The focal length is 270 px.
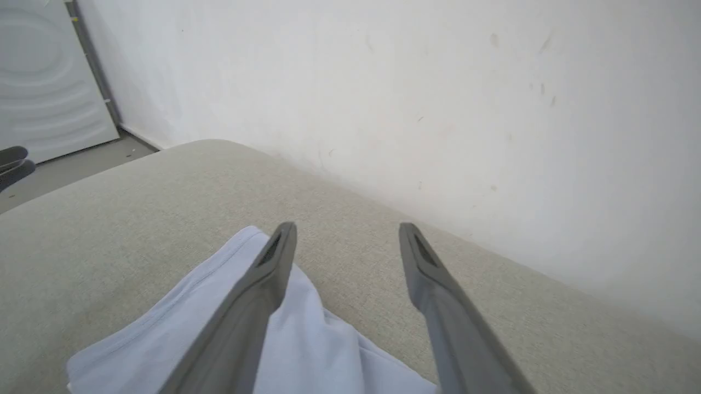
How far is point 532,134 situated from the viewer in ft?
1.30

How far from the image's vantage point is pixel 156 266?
300 millimetres

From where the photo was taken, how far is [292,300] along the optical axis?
275mm

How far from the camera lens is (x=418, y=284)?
82mm

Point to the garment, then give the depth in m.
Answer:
[311,344], 0.242 m

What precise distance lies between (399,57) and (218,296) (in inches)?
17.36

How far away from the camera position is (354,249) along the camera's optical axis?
35.0 centimetres

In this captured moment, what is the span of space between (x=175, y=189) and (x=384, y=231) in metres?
0.33

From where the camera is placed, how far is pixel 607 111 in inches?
13.21

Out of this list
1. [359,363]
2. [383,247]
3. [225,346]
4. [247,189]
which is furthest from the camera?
[247,189]

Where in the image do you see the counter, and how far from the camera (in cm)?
(137, 208), 37.7 cm

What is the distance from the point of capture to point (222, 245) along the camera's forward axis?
33.2 cm

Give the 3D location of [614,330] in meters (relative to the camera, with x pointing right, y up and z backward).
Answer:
(0.305, -0.155, -0.292)

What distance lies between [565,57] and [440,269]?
16.15 inches

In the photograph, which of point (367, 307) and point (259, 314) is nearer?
point (259, 314)

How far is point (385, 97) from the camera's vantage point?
501 mm

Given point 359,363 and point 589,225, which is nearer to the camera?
point 359,363

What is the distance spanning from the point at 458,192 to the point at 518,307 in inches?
9.66

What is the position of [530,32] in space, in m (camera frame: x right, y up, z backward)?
(0.240, 0.215, -0.343)
